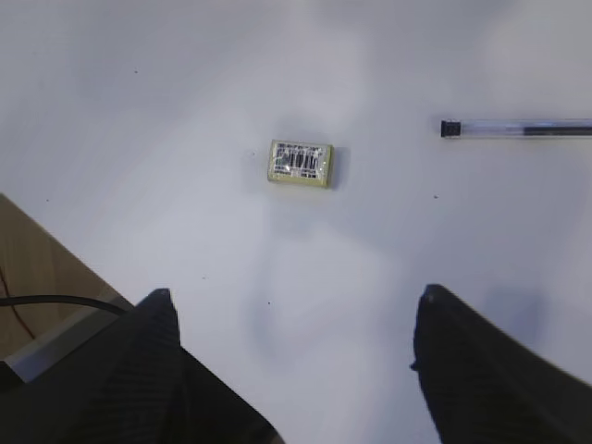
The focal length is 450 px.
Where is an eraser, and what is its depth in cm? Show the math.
Location: (301, 164)
Opposite edges: (269, 160), (332, 167)
Size in the image = √((332 - 269)² + (167 - 160)²) = 63 px
Physical size ≈ 3.3 cm
Depth = focal length × physical size / size in the image = 450 × 3.3 / 63 = 23.6 cm
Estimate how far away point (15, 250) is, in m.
1.217
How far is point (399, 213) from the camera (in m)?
0.228
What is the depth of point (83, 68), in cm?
28.1
